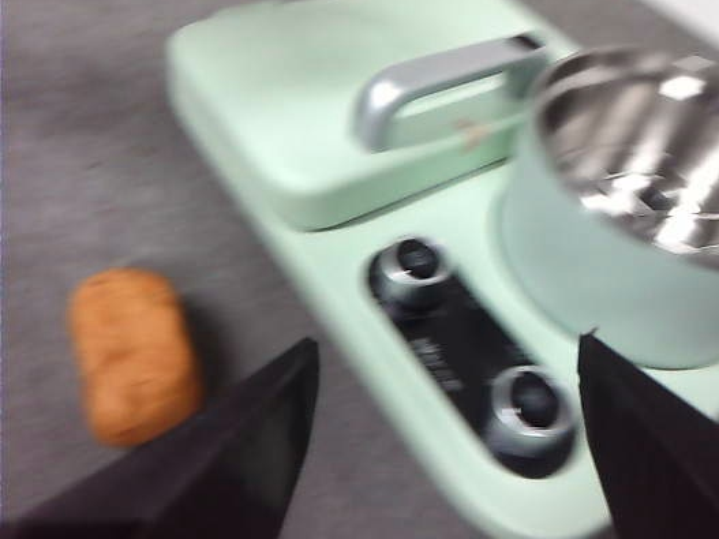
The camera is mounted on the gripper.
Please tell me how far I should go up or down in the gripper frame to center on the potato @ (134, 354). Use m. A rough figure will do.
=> down by 0.09
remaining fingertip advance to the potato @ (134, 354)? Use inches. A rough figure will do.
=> 5
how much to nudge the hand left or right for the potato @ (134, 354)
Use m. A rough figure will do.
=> left by 0.14
